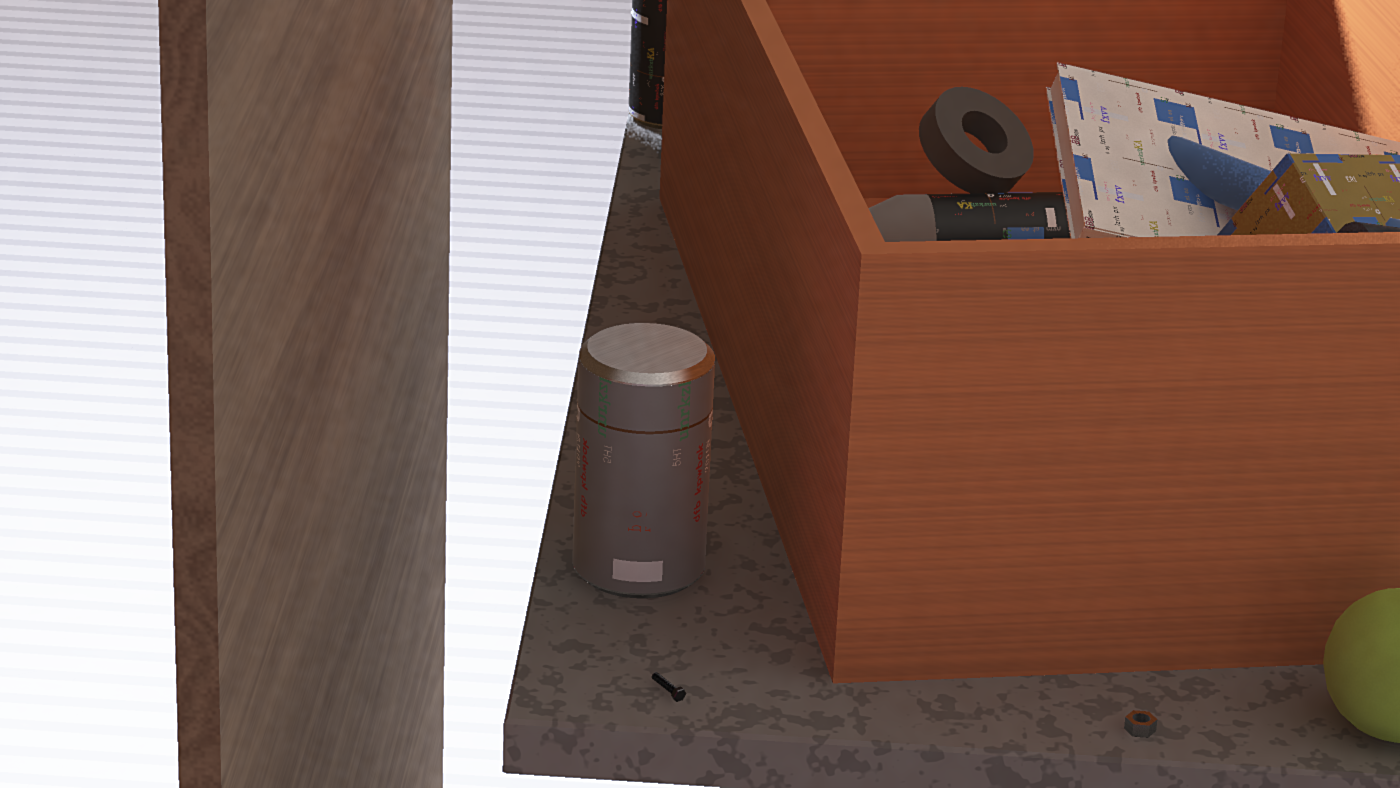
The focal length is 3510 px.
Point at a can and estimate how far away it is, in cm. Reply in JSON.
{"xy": [642, 459], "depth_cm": 168.3}
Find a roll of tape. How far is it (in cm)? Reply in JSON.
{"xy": [984, 126], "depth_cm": 209.4}
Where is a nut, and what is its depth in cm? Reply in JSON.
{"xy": [1140, 724], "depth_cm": 161.8}
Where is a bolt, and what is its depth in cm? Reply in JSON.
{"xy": [674, 690], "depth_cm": 163.1}
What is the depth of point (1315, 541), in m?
1.66
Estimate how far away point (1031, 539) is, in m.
1.64
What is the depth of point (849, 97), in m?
2.16
